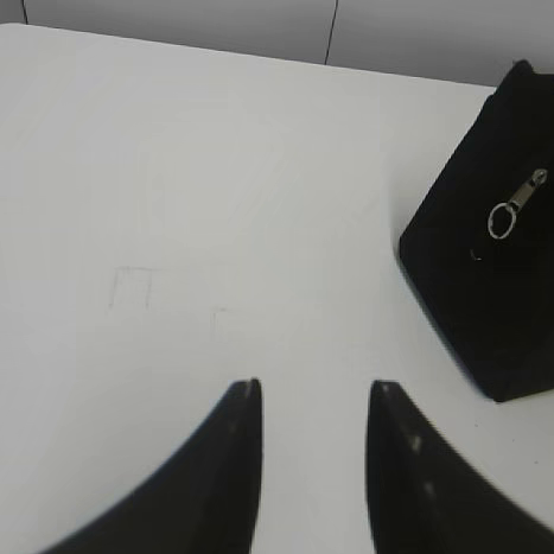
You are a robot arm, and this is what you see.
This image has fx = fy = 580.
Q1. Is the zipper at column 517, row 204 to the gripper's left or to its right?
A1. right

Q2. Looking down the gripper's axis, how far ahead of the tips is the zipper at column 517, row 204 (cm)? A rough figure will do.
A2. 26 cm

